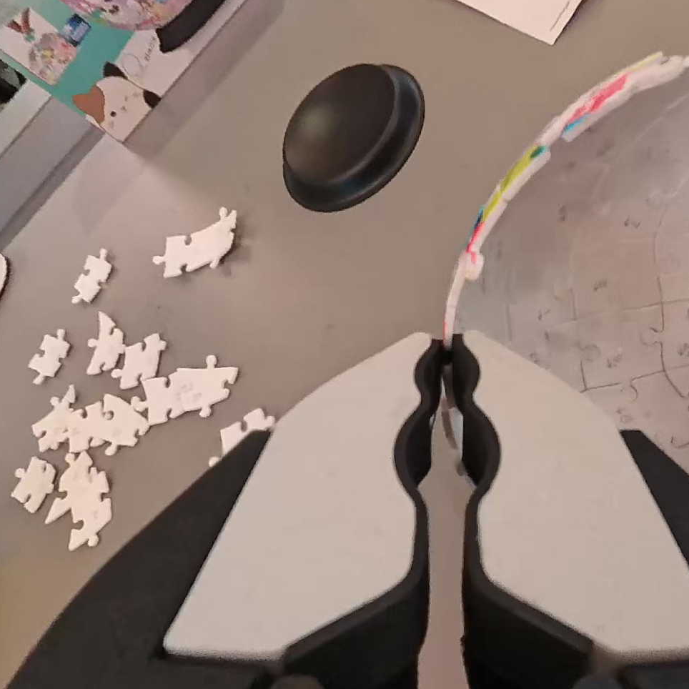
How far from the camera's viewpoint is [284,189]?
34.6 cm

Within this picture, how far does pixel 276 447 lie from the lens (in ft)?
0.308

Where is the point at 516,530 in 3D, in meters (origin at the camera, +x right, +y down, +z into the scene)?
(0.023, 0.025, 0.072)

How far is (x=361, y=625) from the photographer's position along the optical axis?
65 mm

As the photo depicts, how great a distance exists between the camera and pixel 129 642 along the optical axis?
6.7 cm

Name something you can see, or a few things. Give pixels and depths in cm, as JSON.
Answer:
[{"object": "black stand", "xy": [354, 146], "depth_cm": 30.5}]

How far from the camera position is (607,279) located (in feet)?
0.538

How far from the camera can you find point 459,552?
213mm

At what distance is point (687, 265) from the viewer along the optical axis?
0.528ft

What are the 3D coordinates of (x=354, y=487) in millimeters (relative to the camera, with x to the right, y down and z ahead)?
(3, 21, 84)

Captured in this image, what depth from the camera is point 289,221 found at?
0.335 m
